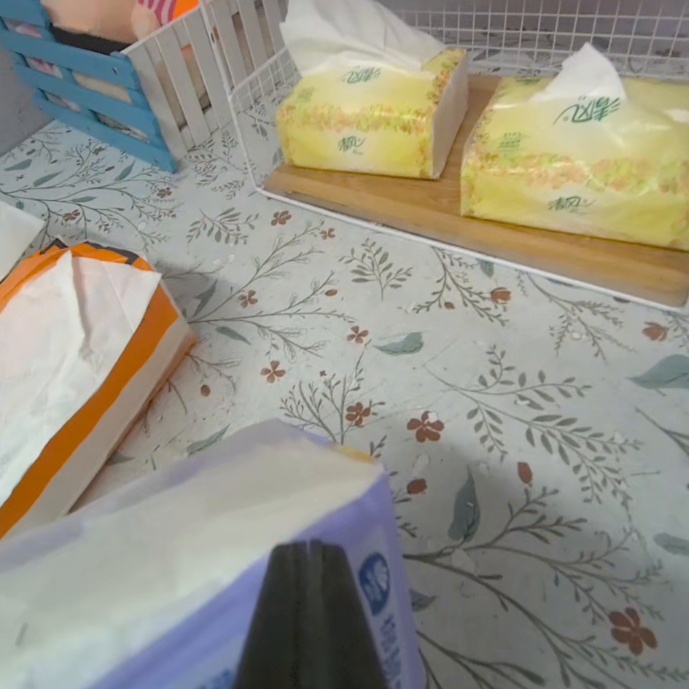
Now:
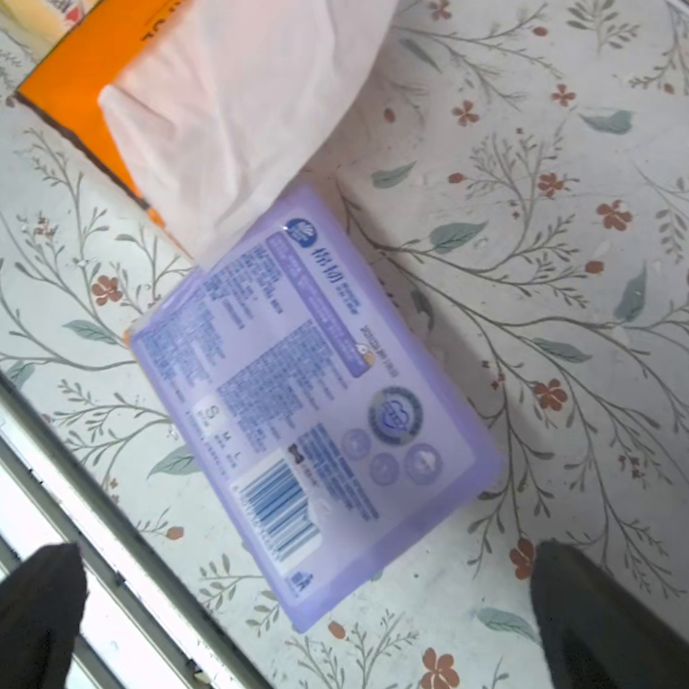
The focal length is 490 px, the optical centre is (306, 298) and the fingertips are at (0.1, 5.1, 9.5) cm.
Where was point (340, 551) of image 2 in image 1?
out of view
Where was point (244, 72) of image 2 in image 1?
[5, 379]
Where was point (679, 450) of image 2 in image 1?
out of view
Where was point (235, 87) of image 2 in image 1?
out of view
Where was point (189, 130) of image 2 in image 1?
out of view
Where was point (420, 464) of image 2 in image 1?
out of view
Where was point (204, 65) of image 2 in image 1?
out of view
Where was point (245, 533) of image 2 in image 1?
out of view
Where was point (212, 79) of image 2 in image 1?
out of view
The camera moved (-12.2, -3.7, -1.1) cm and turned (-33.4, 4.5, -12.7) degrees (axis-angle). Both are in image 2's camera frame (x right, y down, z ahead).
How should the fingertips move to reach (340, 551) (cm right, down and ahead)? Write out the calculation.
Same point in image 1: out of view, so can't triangulate
Depth by eye: about 18.4 cm
Right of the camera: about 1.3 cm
Down from the camera: about 8.9 cm
From the fingertips = (right, down, depth) - fingertips = (1.3, 8.9, 18.4) - (0.1, 5.1, 9.5) = (1.2, 3.8, 8.9) cm
If I closed now, would that point be between the fingertips? no
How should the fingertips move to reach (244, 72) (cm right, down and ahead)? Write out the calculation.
Same point in image 1: (5, 379)
Lens distortion: small
Without the rotation = (5, 379) rotated by (33.4, -4.5, 12.7) degrees = (-72, -14)
Shift in x = -72 - 244 = -316 px
Pixels from centre = -72 - 306 = -378 px
Depth = (focal length * move right - pixels from centre * move ahead) / shift = (490 * (-12.2) - (-378) * (-1.1)) / (-316) = (-5978 - 415.8) / (-316) = -6393.8 / (-316) = 20.2 cm
Right of the camera: about -2.6 cm
Down from the camera: about -8.7 cm
From the fingertips = (right, down, depth) - fingertips = (-2.6, -8.7, 20.2) - (0.1, 5.1, 9.5) = (-2.7, -13.8, 10.7) cm
If I closed now, would that point be between the fingertips? no
